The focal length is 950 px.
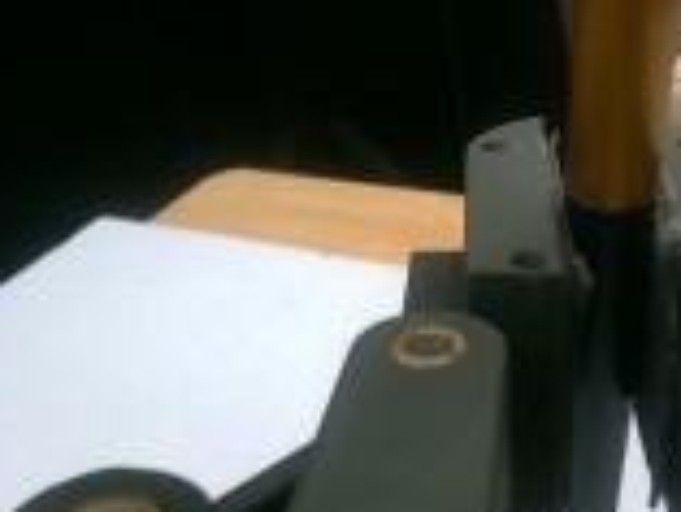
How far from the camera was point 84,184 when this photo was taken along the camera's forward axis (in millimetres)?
1452

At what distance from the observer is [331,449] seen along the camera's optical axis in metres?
0.065

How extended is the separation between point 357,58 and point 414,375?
1.536 m

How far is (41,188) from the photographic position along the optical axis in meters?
1.399

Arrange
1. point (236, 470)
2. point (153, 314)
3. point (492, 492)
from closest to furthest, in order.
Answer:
1. point (492, 492)
2. point (236, 470)
3. point (153, 314)

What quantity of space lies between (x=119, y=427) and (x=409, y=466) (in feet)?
1.399

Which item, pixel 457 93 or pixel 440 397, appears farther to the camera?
pixel 457 93

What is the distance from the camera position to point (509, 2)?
148.2 centimetres

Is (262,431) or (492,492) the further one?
(262,431)

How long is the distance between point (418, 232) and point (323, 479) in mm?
513

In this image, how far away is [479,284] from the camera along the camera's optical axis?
0.083 meters

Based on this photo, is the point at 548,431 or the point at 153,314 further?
the point at 153,314

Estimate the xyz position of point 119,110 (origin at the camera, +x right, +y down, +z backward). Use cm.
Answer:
(-31.7, -21.6, -147.3)

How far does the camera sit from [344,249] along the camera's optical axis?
578 millimetres

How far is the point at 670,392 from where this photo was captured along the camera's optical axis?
8.3cm

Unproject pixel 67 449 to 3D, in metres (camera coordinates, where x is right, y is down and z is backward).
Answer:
(-0.123, 0.089, -0.470)

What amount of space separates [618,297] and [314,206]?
1.801ft

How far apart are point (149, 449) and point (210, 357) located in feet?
0.204

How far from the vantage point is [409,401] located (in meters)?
0.069

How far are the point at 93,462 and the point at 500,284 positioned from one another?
40.3 cm

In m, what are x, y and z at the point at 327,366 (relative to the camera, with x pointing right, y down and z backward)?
(-0.004, 0.053, -0.462)

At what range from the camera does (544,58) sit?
1.553 metres

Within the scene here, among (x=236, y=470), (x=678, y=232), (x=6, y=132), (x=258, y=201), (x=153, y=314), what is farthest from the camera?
(x=6, y=132)
